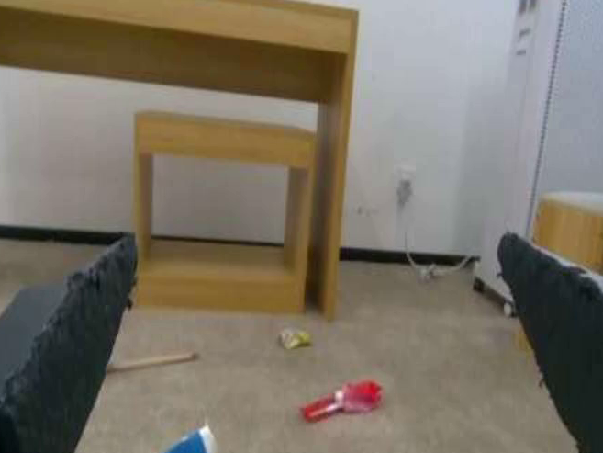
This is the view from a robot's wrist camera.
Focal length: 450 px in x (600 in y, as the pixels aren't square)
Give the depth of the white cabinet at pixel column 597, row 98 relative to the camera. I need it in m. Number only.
1.70

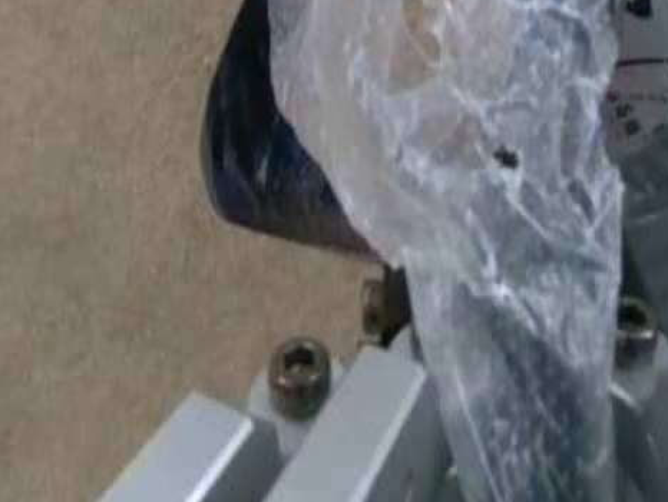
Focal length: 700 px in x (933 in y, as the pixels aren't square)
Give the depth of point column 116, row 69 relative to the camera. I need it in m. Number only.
0.47

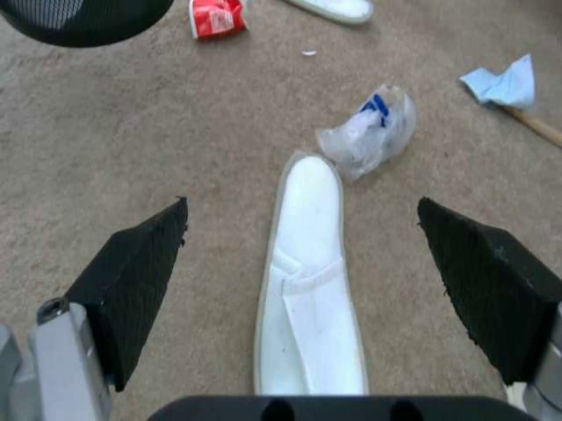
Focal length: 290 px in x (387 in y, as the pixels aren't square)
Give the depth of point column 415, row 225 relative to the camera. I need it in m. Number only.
0.39

